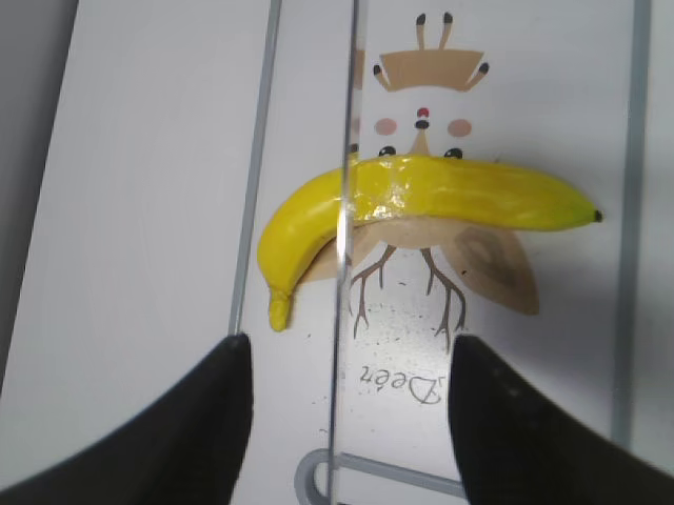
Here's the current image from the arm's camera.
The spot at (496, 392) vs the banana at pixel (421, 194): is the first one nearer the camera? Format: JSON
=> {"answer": true}
